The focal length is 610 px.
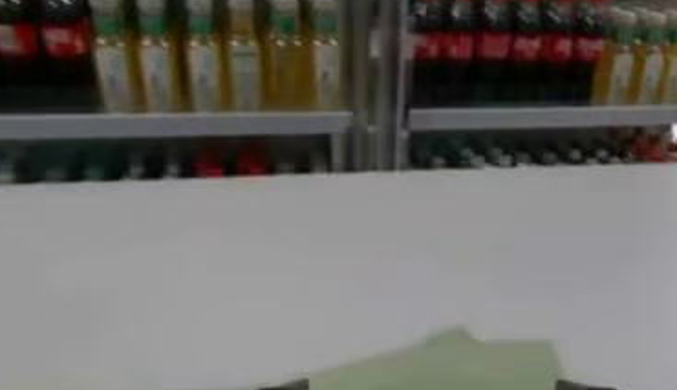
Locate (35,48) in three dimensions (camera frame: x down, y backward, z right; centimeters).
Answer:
(-23.0, -103.4, -48.0)

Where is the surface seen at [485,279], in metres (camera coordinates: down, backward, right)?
(0.062, -0.433, 0.109)

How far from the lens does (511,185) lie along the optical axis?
607 mm

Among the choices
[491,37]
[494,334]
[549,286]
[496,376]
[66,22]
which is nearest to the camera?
[496,376]

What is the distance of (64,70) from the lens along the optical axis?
1058mm

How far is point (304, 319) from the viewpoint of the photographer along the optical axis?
382mm

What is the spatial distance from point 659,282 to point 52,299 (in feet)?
1.399

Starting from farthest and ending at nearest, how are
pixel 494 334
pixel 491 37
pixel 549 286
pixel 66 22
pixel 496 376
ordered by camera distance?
pixel 491 37 → pixel 66 22 → pixel 549 286 → pixel 494 334 → pixel 496 376

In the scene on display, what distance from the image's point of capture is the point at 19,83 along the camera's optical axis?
1.056 m

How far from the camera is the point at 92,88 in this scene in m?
1.085

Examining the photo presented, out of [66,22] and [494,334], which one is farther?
[66,22]

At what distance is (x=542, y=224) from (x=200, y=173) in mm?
797

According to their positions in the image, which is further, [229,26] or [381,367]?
[229,26]

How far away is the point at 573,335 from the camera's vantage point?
368 millimetres

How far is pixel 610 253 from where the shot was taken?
475mm

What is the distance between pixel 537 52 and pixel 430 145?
0.333 meters

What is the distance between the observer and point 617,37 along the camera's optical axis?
121.5 cm

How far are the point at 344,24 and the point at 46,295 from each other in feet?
2.739

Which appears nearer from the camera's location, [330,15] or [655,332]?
[655,332]

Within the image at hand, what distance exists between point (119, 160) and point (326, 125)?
17.89 inches

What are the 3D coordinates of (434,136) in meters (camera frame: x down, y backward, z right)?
(-0.135, -1.416, 0.227)

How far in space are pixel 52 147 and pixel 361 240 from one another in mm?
986

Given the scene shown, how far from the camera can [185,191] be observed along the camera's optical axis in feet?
1.857
